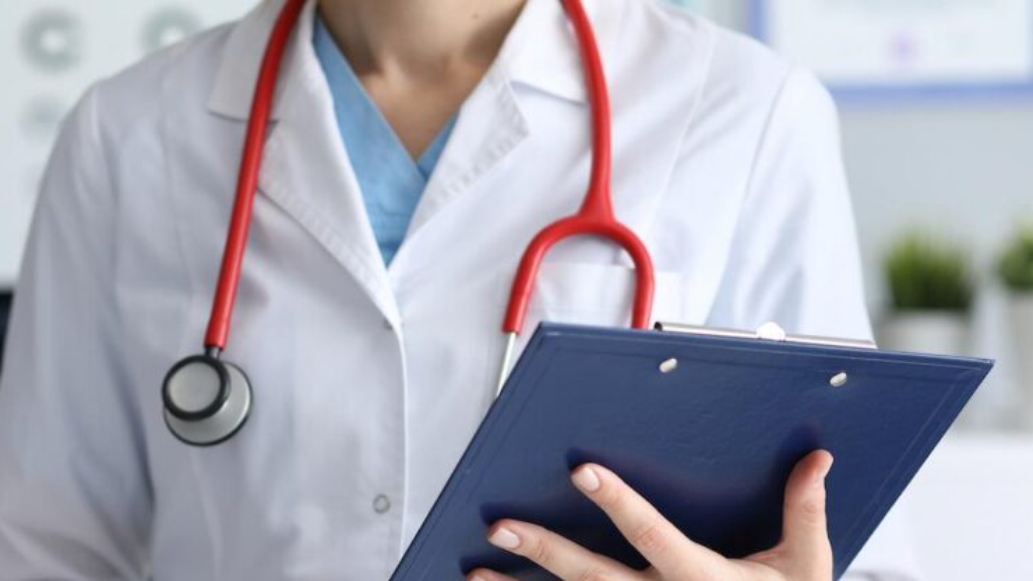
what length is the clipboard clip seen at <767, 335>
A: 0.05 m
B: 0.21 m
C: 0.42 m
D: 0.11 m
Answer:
D
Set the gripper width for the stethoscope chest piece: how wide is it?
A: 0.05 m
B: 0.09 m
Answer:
A
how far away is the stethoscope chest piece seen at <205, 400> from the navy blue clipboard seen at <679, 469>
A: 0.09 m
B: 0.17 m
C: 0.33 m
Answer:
C
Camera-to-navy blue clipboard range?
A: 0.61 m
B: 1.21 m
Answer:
B
